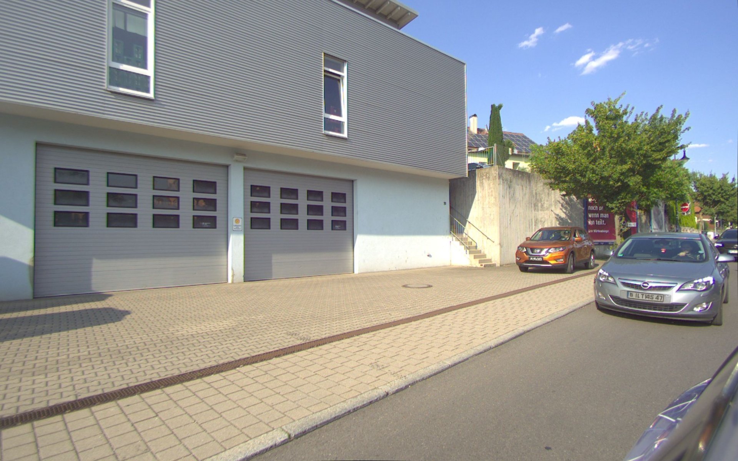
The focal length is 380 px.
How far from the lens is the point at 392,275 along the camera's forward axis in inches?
517

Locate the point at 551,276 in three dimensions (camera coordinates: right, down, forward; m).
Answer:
(5.92, 1.53, 12.08)

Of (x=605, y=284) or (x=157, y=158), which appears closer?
(x=605, y=284)

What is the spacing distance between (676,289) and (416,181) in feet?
37.6

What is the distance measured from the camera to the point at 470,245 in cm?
1770

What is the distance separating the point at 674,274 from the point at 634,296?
64 cm

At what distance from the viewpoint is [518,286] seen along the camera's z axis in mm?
9890

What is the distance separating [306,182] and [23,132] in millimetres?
7495

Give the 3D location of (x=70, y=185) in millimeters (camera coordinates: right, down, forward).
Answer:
(-7156, -945, 9300)

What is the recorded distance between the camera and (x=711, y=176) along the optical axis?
39600 millimetres

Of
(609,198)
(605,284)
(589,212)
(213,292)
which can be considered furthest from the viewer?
(589,212)

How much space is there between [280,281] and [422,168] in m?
7.23

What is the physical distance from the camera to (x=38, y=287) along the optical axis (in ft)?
29.1

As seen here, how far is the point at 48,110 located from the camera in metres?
8.27

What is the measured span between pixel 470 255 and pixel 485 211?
2.16 metres

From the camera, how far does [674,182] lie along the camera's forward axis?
20407 millimetres

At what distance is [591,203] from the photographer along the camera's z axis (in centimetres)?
2036

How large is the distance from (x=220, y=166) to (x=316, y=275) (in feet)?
15.7

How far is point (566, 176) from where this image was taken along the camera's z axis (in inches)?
633

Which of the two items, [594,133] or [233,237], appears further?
[594,133]

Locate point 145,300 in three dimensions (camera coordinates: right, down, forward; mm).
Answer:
(-4678, 1541, 8186)

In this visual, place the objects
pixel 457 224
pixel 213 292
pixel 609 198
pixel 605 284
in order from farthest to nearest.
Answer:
pixel 457 224, pixel 609 198, pixel 213 292, pixel 605 284

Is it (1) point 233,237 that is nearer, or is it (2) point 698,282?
(2) point 698,282
